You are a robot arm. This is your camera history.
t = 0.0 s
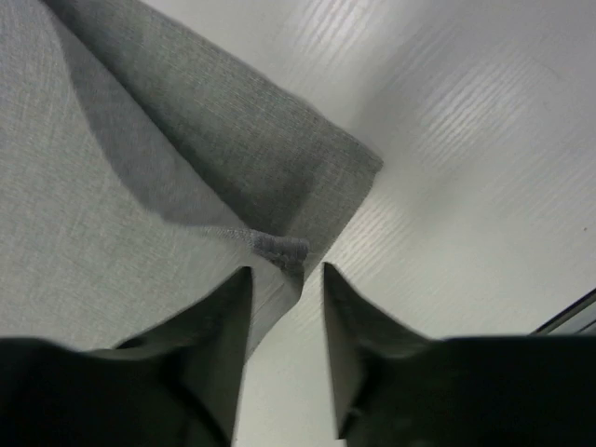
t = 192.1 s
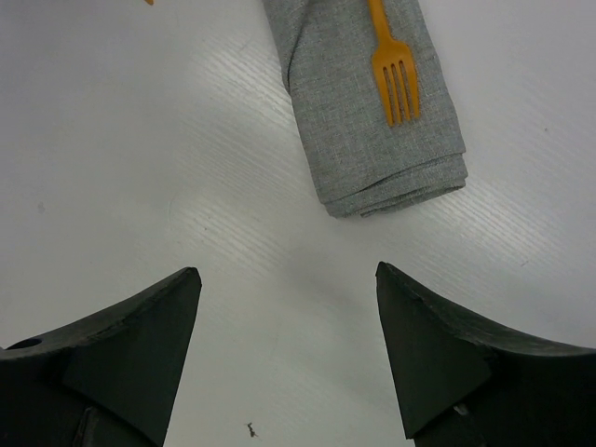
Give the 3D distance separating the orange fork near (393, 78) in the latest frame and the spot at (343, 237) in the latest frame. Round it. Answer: Around 4 in.
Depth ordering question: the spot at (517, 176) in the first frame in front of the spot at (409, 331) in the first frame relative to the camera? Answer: Nope.
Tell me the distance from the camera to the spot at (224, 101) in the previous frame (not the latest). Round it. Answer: Around 8 in.
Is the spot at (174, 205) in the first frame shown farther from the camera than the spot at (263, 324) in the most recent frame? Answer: Nope.
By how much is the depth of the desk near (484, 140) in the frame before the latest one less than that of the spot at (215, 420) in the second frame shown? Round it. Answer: 4 in.
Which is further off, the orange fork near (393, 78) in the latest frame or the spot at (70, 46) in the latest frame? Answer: The spot at (70, 46) in the latest frame.
